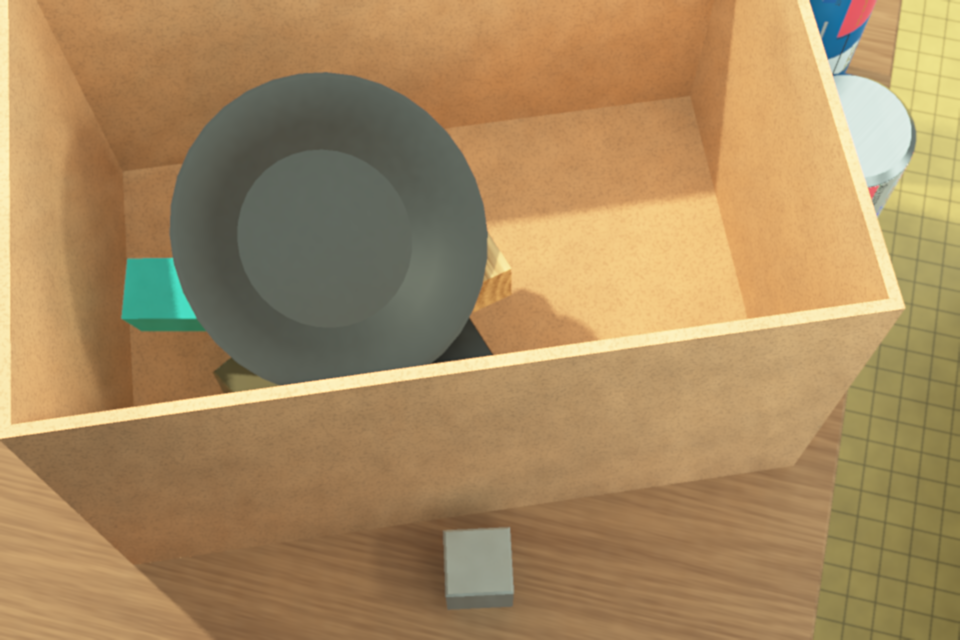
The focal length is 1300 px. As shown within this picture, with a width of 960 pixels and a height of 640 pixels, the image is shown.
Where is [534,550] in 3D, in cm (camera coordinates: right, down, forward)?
(3.1, 13.0, 73.1)

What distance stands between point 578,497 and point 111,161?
350mm

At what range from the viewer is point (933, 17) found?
5.749 feet

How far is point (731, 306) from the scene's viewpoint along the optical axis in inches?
31.04

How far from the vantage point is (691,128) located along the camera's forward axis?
33.06 inches

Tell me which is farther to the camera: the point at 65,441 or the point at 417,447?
the point at 417,447

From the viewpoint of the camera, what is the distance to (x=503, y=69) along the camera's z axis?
2.593 ft

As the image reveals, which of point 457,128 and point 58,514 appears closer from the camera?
point 58,514

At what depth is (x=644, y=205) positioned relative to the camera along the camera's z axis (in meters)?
0.817

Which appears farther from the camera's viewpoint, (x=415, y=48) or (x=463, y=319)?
(x=415, y=48)

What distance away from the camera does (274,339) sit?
0.630 metres

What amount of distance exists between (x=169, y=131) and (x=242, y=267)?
19.9 centimetres

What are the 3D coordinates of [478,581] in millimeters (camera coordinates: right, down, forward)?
(-1, 138, 688)

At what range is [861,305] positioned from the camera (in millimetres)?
550

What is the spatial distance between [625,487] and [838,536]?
80.8cm

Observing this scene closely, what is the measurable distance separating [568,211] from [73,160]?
298 mm

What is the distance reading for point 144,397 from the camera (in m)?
0.767
